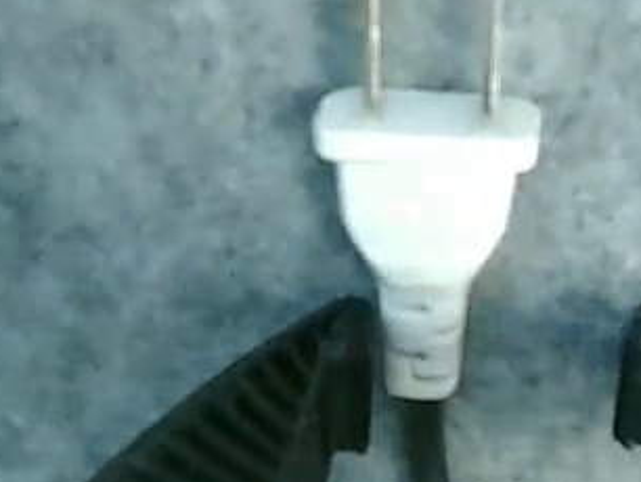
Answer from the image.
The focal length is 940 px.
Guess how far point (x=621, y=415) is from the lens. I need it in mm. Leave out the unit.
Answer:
112
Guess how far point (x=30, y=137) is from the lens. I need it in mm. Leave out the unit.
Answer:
119
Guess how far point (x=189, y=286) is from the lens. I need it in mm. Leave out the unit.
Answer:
123
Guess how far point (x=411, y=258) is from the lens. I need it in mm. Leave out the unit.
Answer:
108
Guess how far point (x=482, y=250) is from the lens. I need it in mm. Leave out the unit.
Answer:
107
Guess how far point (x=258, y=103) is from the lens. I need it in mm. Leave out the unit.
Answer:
111
